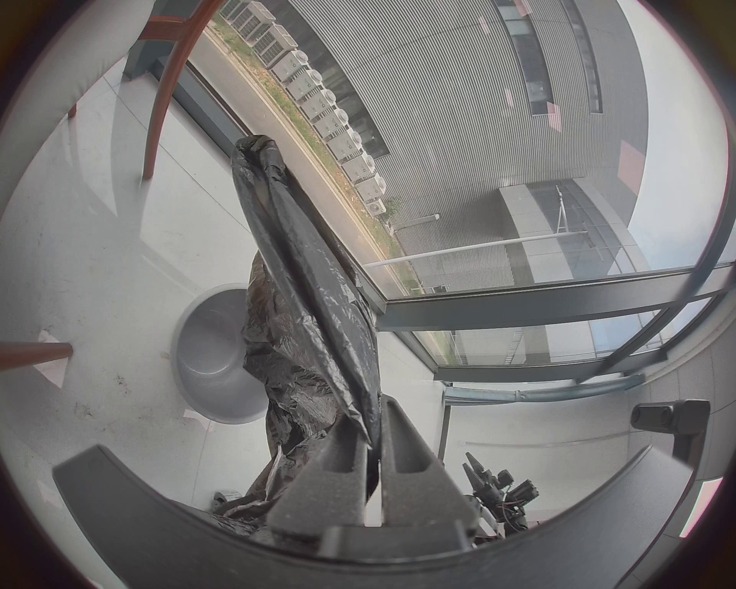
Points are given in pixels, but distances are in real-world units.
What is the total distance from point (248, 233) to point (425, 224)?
0.612 m

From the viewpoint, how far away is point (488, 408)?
2495mm

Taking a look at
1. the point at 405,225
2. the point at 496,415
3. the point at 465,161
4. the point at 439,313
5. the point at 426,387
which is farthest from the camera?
the point at 496,415

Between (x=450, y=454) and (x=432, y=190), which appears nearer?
(x=432, y=190)

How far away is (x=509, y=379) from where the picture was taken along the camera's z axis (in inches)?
70.54

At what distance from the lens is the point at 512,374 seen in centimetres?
178.9

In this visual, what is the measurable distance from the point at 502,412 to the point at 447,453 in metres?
1.054

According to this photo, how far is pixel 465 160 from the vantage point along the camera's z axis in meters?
0.518

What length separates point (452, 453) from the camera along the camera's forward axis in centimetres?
243.1

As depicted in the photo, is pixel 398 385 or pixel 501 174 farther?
pixel 398 385

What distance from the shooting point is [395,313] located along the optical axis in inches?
42.89

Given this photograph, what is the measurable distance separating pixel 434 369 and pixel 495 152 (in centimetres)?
207.2

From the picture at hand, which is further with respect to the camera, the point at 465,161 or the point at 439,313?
the point at 439,313

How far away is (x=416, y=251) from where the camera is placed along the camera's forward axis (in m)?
0.791

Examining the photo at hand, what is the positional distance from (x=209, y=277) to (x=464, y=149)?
811 mm

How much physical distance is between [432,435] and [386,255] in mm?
2494

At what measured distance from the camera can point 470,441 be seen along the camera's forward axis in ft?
7.874

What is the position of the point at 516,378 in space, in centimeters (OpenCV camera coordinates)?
(162.5, 90.5, 175.5)

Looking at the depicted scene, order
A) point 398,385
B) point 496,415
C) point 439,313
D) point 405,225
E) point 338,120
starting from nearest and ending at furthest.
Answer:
point 338,120 < point 405,225 < point 439,313 < point 398,385 < point 496,415

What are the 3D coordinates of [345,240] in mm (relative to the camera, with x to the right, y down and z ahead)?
(-89, -228, 818)

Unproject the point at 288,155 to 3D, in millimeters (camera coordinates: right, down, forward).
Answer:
(-247, -440, 528)

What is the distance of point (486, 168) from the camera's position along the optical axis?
514mm

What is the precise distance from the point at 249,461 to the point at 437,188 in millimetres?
1043
